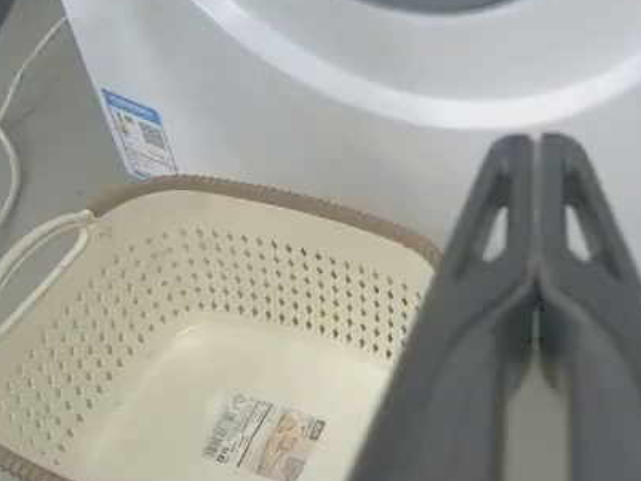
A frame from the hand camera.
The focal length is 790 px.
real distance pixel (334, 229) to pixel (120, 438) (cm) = 23
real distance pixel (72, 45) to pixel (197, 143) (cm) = 45
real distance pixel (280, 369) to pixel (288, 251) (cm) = 10
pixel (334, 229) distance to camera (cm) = 63
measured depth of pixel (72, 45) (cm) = 109
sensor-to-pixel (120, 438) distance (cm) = 69
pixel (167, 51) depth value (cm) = 66
